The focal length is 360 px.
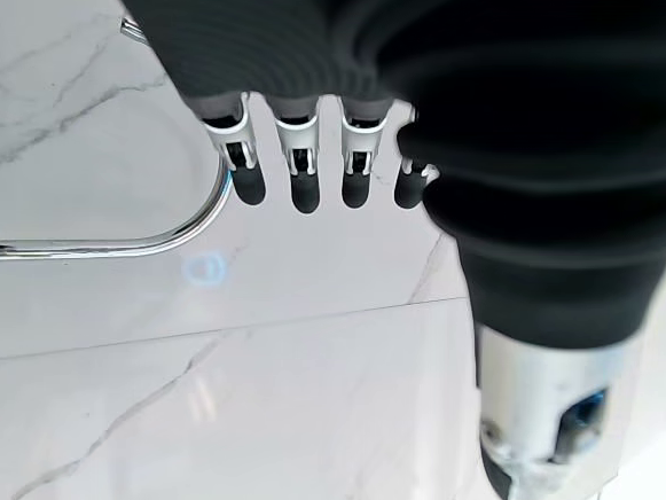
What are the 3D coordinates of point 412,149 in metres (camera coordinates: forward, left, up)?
(0.064, -0.014, 0.018)

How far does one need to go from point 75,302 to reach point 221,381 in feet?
0.68

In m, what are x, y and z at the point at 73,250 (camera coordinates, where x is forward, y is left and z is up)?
(0.362, 0.248, -0.002)

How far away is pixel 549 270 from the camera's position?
0.167ft

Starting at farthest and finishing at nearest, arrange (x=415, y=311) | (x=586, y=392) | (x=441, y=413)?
(x=441, y=413) → (x=415, y=311) → (x=586, y=392)

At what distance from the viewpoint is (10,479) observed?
41.1 centimetres

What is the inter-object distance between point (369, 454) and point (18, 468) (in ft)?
1.70

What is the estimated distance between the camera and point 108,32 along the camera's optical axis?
0.43m

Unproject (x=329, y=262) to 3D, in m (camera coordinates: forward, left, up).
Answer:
(0.581, 0.005, -0.020)

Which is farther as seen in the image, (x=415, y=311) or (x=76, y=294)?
(x=415, y=311)

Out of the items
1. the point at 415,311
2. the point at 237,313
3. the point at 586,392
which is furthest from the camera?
the point at 415,311

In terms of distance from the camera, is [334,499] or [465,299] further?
[465,299]

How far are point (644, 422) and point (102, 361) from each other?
1566 millimetres

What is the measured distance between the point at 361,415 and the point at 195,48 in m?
0.67

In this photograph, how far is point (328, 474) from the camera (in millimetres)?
621

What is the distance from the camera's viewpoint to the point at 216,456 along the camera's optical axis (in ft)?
1.71

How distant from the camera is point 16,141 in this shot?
397mm

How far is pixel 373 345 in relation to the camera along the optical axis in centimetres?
64.1

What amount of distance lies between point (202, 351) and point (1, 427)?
0.22 m

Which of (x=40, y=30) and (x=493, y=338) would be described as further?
(x=40, y=30)

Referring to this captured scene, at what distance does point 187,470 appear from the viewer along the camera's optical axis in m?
0.51

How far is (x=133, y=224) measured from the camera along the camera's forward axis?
451 mm

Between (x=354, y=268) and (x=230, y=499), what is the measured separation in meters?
0.41
